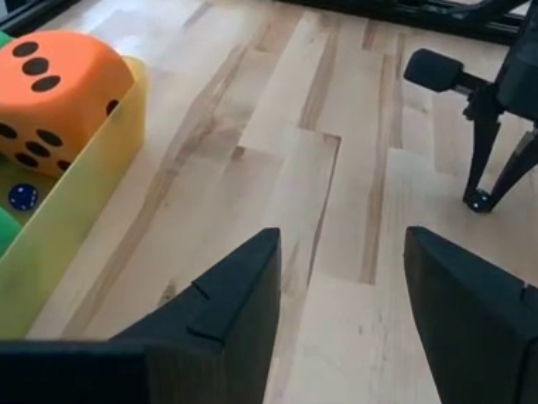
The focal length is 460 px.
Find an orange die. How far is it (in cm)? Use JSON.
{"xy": [54, 82], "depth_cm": 29.3}
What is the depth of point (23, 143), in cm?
30.8
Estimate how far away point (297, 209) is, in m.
0.354
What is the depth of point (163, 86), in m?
0.455
